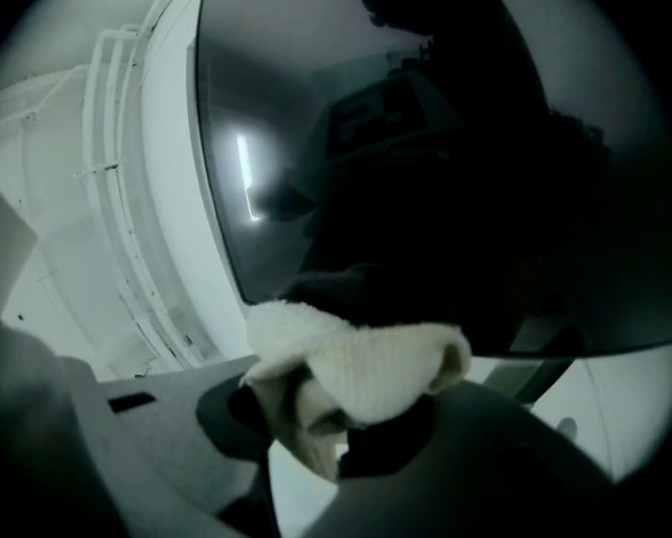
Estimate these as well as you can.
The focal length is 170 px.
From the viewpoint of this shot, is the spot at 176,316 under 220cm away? Yes
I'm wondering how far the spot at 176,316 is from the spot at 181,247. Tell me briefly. About 114.8cm apart.
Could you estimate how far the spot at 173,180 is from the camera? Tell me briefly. Its depth is about 50.7cm.
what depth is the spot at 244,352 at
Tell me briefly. Looks like 92.4cm.
